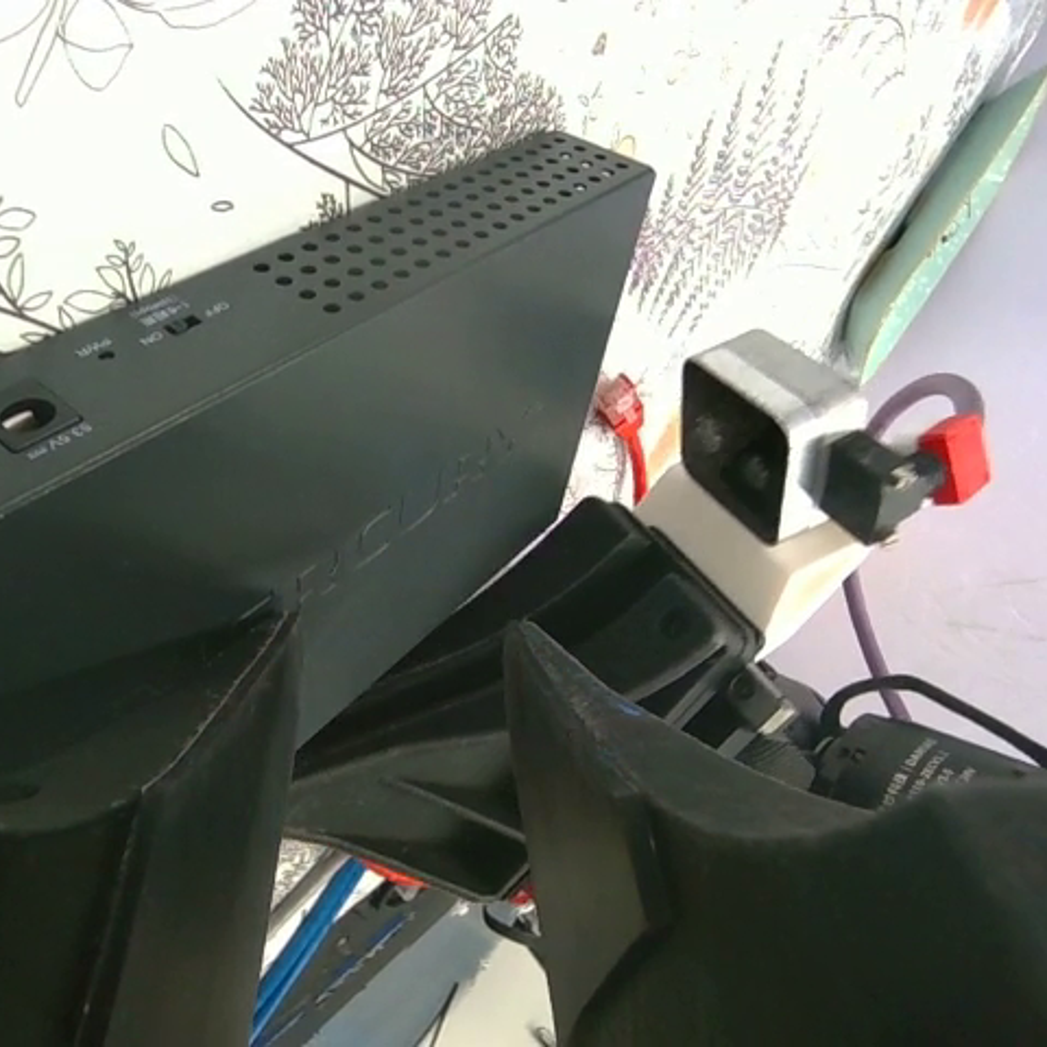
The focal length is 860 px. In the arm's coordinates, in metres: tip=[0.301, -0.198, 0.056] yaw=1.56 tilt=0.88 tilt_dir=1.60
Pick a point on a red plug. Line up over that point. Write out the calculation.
Red plug: pixel (954, 441)
Where the gripper would land: (330, 588)
Offset right in the image ≈ 0.127 m
Offset up in the image ≈ -0.010 m (measured in the arm's xy plane; from this camera angle, the point appears above the landing spot)
Image right, in the arm's axes = (cos(yaw), sin(yaw)) = (cos(1.56), sin(1.56)) = (0.011, 1.000)
Image up, in the arm's axes = (-sin(yaw), cos(yaw)) = (-1.000, 0.011)
Move = offset right * image right + offset up * image up = 0.127 * (0.011, 1.000) + (-0.010) * (-1.000, 0.011) = (0.011, 0.127) m
New position = tip + move = (0.301, -0.198) + (0.011, 0.127) = (0.312, -0.071) m
Length of the move = sqrt(0.011^2 + 0.127^2) = 0.127 m
Lined up before the move (within 0.02 m)? 0.127 >= 0.02, so no
